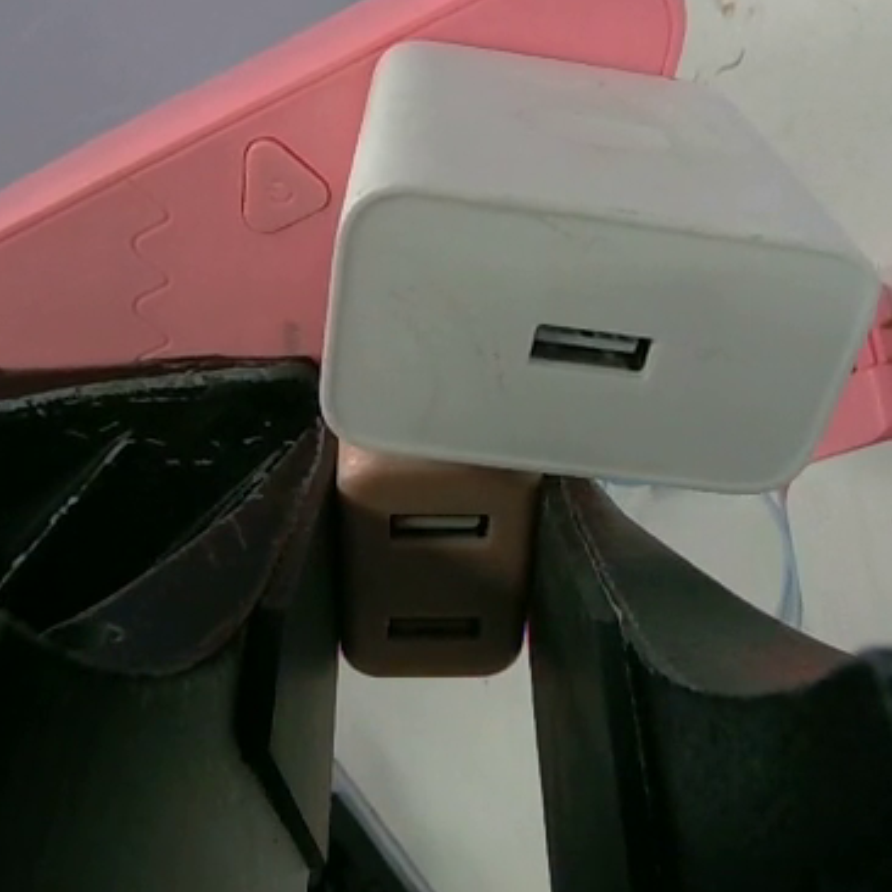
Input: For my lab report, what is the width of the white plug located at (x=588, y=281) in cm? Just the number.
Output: 5.3
